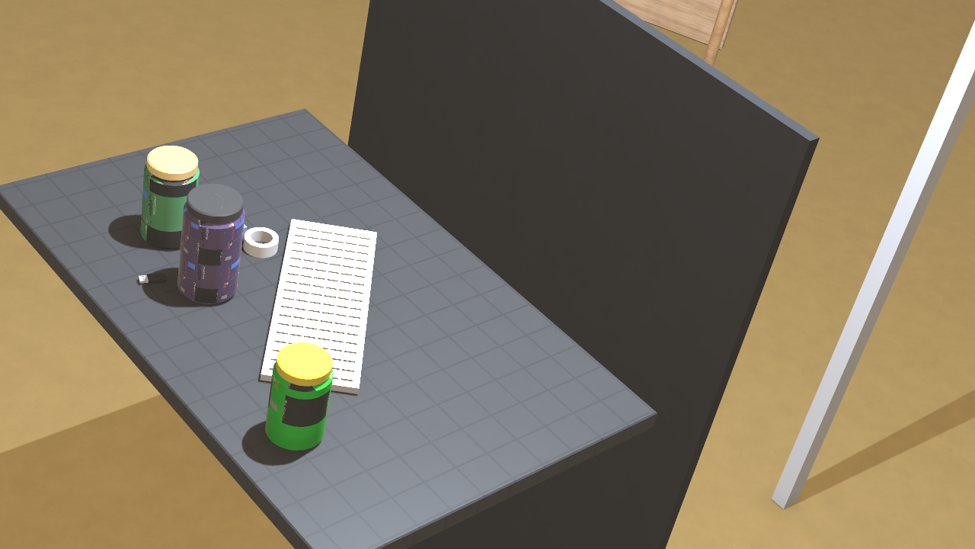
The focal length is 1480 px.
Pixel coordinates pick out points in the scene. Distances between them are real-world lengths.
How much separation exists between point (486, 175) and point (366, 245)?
0.902 feet

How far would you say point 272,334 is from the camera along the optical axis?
2007mm

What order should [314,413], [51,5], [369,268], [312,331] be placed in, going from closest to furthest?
[314,413], [312,331], [369,268], [51,5]

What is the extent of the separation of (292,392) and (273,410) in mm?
50

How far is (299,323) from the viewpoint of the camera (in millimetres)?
2031

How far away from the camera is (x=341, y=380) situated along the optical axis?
195.9 cm

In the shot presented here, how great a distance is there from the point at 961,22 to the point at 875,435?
2.568 metres

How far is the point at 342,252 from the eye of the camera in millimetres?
2183

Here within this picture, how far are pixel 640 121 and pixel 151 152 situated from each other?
2.260 feet

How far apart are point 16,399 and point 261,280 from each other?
117.2 centimetres

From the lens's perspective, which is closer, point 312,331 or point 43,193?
point 312,331

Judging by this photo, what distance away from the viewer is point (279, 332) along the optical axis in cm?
201.0

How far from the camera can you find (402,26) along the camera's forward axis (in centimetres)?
243.5

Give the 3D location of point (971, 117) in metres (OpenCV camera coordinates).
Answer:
(1.604, -0.519, 4.910)

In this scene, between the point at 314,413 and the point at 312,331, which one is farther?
the point at 312,331

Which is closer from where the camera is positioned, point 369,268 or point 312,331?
point 312,331

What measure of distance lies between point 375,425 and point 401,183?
727 millimetres

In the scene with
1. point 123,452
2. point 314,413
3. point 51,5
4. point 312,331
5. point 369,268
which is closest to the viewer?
point 314,413

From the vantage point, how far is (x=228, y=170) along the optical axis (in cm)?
232.2

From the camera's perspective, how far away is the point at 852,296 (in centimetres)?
393.9

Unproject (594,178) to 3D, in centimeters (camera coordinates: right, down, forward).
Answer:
(15.8, -14.1, 218.6)

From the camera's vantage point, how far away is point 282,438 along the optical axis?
6.042 ft

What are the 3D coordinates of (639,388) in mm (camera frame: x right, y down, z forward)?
(230, 172, 2240)
